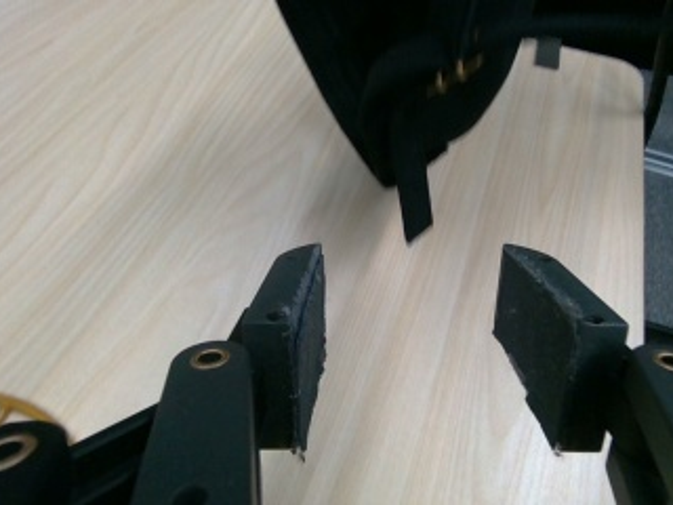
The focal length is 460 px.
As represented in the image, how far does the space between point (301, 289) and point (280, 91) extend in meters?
0.310

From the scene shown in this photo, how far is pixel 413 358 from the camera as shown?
0.239m

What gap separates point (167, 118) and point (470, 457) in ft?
0.987

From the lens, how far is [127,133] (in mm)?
335

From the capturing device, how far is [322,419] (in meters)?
0.223

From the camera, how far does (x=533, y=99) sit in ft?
1.180

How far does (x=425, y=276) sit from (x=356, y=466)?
111mm

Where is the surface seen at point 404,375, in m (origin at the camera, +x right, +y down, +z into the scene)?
(0.036, 0.064, 0.234)

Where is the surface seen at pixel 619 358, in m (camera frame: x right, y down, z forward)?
(0.045, 0.017, 0.069)

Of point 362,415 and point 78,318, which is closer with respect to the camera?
point 362,415

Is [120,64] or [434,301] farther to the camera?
[120,64]

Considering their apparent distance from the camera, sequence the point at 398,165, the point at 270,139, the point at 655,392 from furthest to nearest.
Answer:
the point at 270,139
the point at 398,165
the point at 655,392

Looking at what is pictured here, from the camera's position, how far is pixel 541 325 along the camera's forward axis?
3.20 inches

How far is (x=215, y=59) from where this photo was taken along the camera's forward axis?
38.5cm

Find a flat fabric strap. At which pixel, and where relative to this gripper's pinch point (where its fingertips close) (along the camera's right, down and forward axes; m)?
(411,194), offset (0.012, -0.031, 0.073)

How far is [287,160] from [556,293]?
0.262m

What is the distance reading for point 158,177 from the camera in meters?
0.311

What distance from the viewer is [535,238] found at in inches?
11.11
